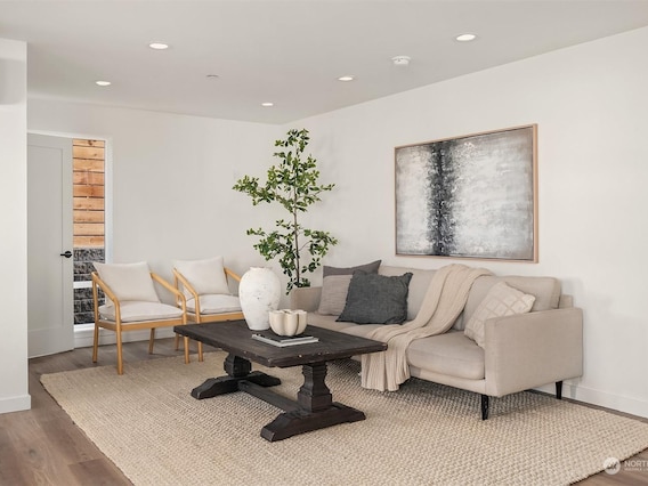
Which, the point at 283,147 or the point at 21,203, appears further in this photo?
the point at 283,147

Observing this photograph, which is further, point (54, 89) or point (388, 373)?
point (54, 89)

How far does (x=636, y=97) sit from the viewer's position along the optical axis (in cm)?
377

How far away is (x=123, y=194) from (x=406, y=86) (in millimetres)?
3074

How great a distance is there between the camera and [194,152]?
667 cm

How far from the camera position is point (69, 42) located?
3968 millimetres

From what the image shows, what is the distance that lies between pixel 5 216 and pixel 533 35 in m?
3.57

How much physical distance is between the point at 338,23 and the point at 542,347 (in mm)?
2326

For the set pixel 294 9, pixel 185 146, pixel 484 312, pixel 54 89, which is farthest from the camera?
pixel 185 146

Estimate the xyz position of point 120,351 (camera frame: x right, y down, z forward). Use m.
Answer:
(-1.63, 0.87, 4.84)

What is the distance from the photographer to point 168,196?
650cm

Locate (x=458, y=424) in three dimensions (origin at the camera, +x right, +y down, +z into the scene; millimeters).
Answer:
(786, 1067, 3544)

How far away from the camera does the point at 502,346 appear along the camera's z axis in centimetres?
351

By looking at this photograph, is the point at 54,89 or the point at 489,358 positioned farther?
the point at 54,89

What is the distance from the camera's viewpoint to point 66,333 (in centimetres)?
578

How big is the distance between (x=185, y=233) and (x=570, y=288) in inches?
160

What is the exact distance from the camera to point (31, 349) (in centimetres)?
552

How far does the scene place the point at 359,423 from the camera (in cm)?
356

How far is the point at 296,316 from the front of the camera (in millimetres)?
3697

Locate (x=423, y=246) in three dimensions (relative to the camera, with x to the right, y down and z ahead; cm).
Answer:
(86, 3, 520)

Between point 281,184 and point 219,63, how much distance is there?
237 centimetres

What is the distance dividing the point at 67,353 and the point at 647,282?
16.2 ft

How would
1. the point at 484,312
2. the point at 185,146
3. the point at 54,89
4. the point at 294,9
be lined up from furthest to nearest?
the point at 185,146, the point at 54,89, the point at 484,312, the point at 294,9
